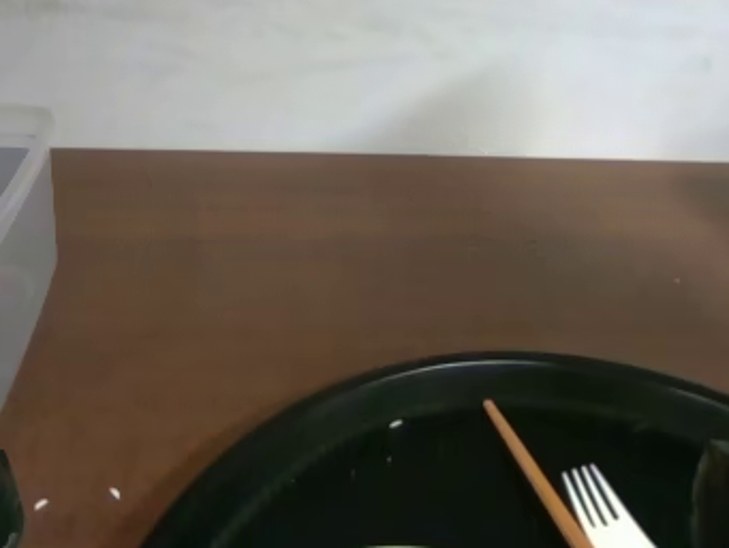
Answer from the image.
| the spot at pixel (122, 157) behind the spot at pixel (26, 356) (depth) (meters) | 0.219 |
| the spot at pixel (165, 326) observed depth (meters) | 0.397 |
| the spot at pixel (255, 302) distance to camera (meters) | 0.424 |
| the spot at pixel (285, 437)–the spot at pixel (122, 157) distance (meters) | 0.364 |
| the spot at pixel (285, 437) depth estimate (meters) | 0.313 |
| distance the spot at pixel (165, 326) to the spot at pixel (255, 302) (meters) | 0.056 |
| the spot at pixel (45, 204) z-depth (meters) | 0.380 |
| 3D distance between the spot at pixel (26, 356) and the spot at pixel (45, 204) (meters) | 0.083 |
